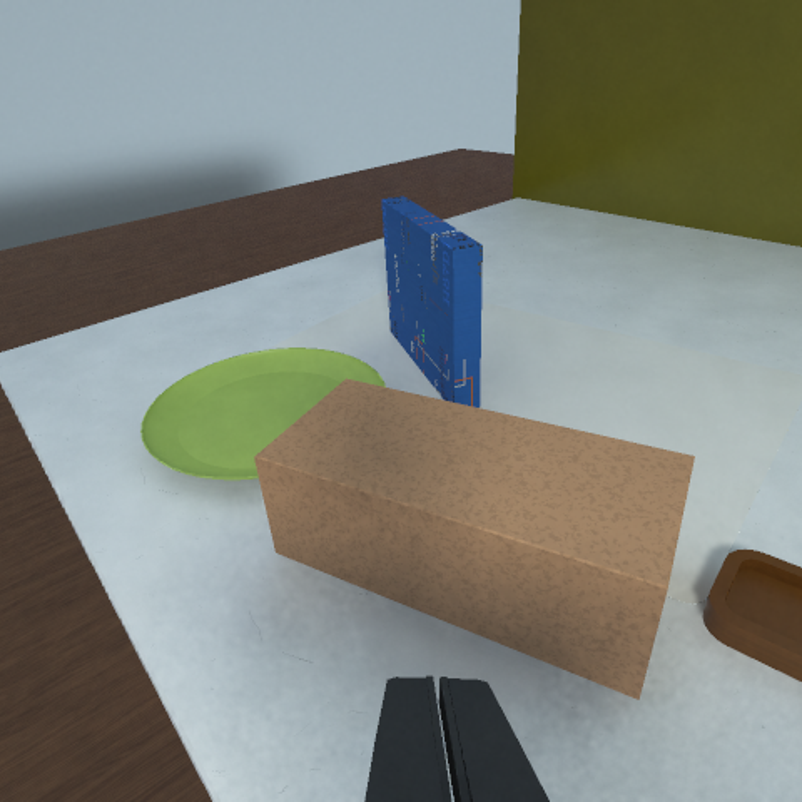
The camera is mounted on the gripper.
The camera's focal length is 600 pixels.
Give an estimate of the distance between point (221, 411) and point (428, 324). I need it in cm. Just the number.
18.3
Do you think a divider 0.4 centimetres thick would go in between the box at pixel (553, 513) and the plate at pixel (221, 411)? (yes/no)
yes
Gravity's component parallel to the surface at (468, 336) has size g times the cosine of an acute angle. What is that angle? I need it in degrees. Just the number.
0
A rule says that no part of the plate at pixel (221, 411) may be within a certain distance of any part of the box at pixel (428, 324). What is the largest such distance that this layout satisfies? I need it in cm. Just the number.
4.2
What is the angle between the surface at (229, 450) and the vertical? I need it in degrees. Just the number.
90
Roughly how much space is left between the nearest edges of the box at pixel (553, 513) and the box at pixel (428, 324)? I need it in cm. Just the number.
9.0
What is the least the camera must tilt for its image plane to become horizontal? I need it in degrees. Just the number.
59
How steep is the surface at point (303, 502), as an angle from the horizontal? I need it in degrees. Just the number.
90
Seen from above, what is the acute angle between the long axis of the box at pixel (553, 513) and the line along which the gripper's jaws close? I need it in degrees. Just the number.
29
